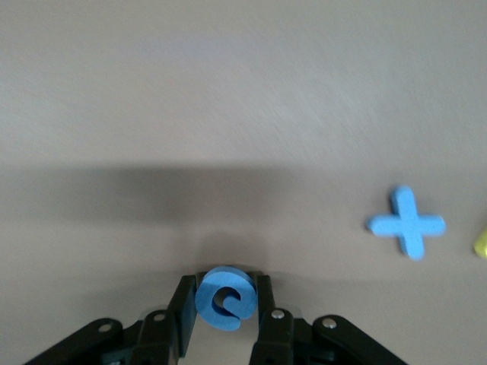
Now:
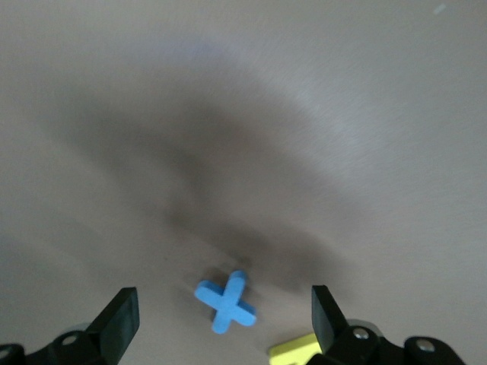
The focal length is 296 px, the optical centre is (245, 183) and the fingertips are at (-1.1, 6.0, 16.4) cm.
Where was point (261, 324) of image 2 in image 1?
[451, 226]
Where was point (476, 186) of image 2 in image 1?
out of view
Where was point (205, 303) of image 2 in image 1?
[387, 236]
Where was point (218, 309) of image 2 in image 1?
[404, 235]
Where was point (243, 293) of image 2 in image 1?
[417, 204]
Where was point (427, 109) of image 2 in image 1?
out of view
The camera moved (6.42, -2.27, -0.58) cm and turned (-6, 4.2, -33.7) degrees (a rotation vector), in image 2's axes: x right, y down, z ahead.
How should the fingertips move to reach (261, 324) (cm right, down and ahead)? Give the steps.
Same point in image 1: (451, 226)
Lens distortion: small
With the camera's turn undone = (451, 226) rotated by (6, -4.2, 33.7) degrees = (371, 289)
Disparity in x = 371 − 261 = 110 px
Pixels from centre = 371 − 245 = 126 px
Depth = (focal length × move right − pixels from centre × move ahead) / disparity = (296 × 6.42 − 126 × (-0.58)) / 110 = (1900.32 − (-73.08)) / 110 = 1973.4 / 110 = 17.9 cm
Right of the camera = (x − centre x) × depth / focal length = (261 − 245) × 17.9 / 296 = 1.0 cm
Down from the camera = (y − centre y) × depth / focal length = (324 − 183) × 17.9 / 296 = 8.5 cm
Offset = (right, down, depth) − fingertips = (1.0, 8.5, 17.9) − (-1.1, 6.0, 16.4) = (2.1, 2.5, 1.5) cm
Between the fingers? no
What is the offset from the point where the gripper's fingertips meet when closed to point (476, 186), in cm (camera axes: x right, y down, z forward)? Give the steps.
Same point in image 1: out of view, so can't triangulate
Depth by eye ≈ 15.4 cm
Right of the camera ≈ 12.2 cm
Down from the camera ≈ 0.2 cm
Offset = (right, down, depth) − fingertips = (12.2, 0.2, 15.4) − (-1.1, 6.0, 16.4) = (13.3, -5.8, -1.0) cm
Between the fingers? no
